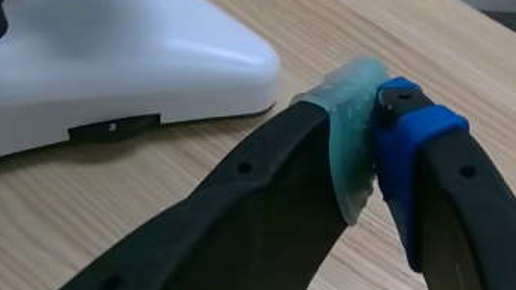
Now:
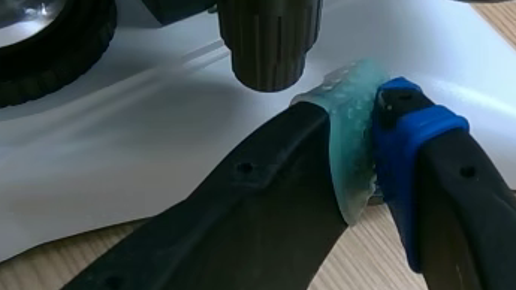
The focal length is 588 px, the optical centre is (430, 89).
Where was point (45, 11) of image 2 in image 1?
out of view
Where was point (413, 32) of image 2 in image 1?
[124, 3]
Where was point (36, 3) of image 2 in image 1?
out of view
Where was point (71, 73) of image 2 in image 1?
out of view
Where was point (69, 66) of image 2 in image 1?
out of view
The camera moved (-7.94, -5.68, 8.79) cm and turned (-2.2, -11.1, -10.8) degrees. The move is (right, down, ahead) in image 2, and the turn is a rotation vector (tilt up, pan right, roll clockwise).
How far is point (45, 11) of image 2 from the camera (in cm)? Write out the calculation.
Same point in image 1: out of view, so can't triangulate
Estimated depth ≈ 17.3 cm
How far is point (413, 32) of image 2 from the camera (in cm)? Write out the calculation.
Same point in image 1: (124, 3)
Lens distortion: small
Without the rotation = (124, 3) rotated by (2.2, 11.1, 10.8) degrees = (276, -55)
Shift in x = 276 - 413 = -137 px
Pixels from centre = 276 - 430 = -154 px
Depth = (focal length · move right - pixels from centre · move ahead) / shift = (588 · (-7.94) - (-154) · 8.79) / (-137) = (-4668.72 - (-1353.66)) / (-137) = -3315.06 / (-137) = 24.2 cm
